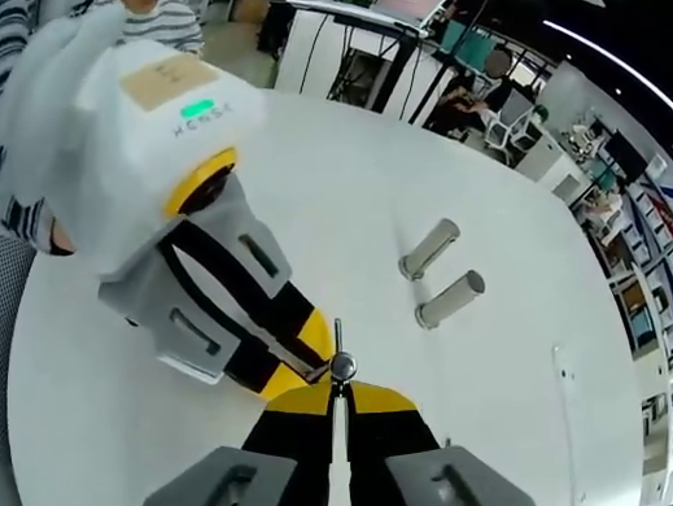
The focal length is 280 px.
If I'm looking through this camera, how far away is the spot at pixel <346, 107>? Reply in plain English.
The spot at pixel <346, 107> has a depth from the camera of 42.5cm.
please estimate depth for the spot at pixel <157, 448>
Reply in plain English.
The distance from the camera to the spot at pixel <157, 448> is 10.6cm.
What is the Euclidean distance between the spot at pixel <346, 107> and the spot at pixel <204, 374>? Reply in plain English.
Measured in 3D, the distance from the spot at pixel <346, 107> to the spot at pixel <204, 374> is 45.1cm.
Now determine: the spot at pixel <204, 374> or the spot at pixel <476, 284>, which is farther from the camera? Reply in plain English.
Out of the spot at pixel <204, 374> and the spot at pixel <476, 284>, the one further from the camera is the spot at pixel <476, 284>.
Is the spot at pixel <361, 60> farther from the camera than the spot at pixel <196, 319>?
yes
Work out how far the spot at pixel <476, 284> is from the spot at pixel <361, 60>. Reply in plain English.
The distance separating the spot at pixel <476, 284> and the spot at pixel <361, 60> is roughly 234.8cm.
